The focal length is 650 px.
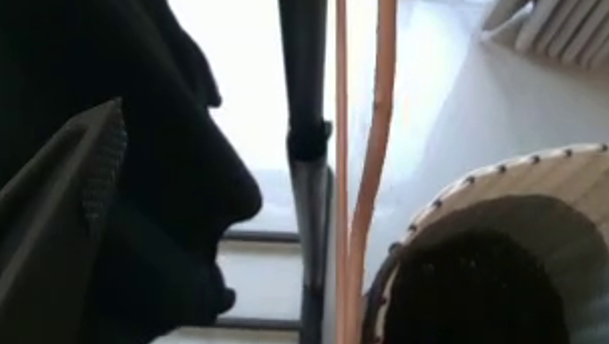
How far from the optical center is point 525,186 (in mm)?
753

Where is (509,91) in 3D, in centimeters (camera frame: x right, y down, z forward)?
(35.2, -13.9, 110.5)

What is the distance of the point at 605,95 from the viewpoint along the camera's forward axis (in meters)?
1.10

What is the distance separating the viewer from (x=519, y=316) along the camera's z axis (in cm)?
94.5

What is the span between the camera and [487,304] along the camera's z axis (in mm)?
957

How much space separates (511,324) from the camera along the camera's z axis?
950mm

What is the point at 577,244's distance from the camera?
80.8 cm

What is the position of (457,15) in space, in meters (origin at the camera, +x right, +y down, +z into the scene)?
(0.273, -0.281, 1.142)

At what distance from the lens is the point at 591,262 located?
79.1 cm

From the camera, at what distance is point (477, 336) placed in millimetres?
954

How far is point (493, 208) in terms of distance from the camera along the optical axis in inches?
32.44
